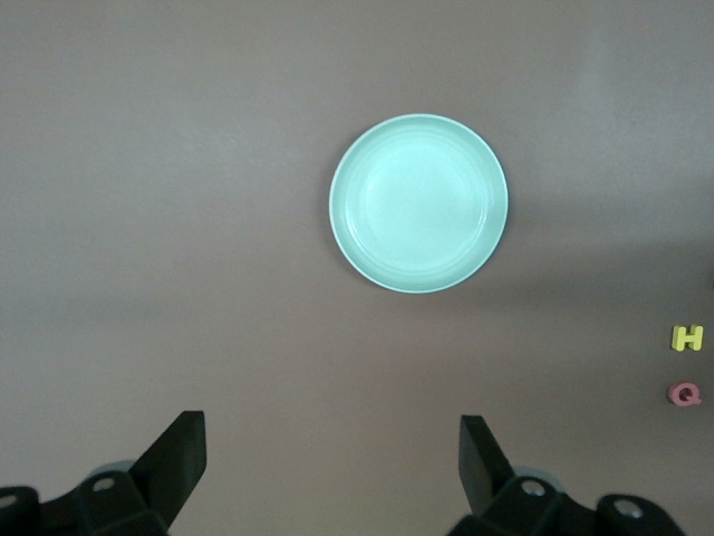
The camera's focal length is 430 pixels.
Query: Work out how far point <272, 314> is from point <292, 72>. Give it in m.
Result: ~0.285 m.
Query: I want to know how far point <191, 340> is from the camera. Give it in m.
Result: ~0.550 m.
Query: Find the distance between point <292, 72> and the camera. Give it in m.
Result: ~0.484 m.
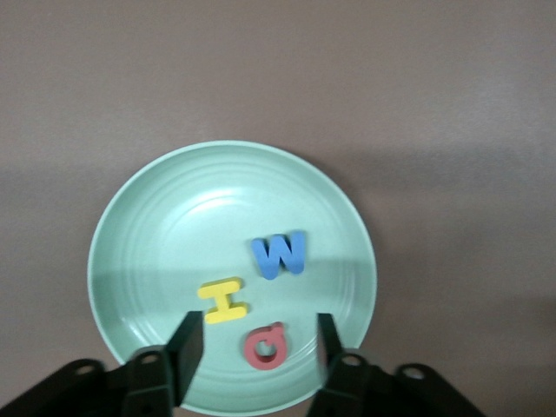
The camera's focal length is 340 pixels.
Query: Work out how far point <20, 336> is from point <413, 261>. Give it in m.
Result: ~0.314 m.
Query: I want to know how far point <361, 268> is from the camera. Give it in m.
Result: ~0.234 m.
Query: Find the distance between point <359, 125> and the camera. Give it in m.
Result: ~0.242 m.
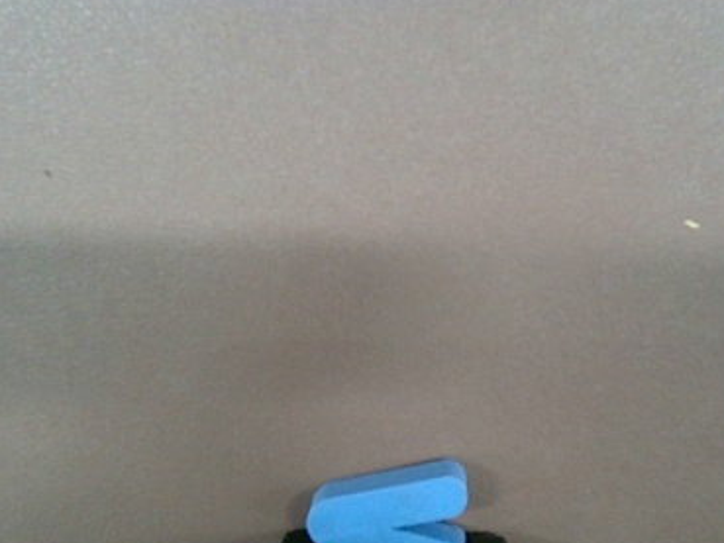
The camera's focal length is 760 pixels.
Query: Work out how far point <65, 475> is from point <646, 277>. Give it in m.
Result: ~0.118 m.
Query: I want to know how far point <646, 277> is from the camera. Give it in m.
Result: ~0.137 m.
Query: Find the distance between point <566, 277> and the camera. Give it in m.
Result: ~0.138 m.
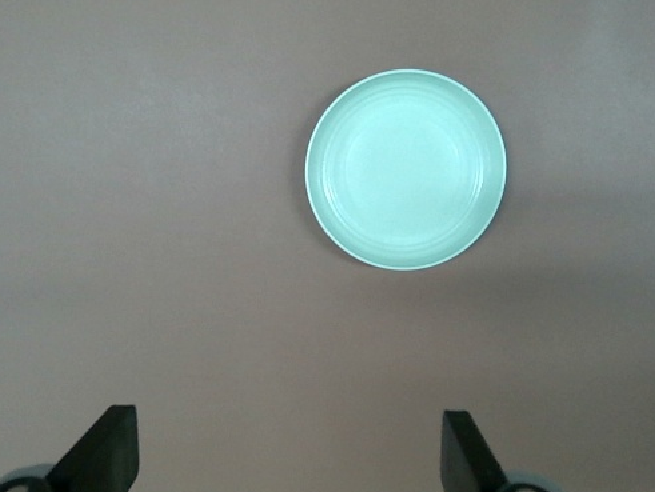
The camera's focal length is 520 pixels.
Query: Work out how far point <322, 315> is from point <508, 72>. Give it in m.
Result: ~0.319 m.
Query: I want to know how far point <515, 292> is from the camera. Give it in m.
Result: ~0.561 m.
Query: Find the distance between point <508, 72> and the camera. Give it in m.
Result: ~0.522 m.
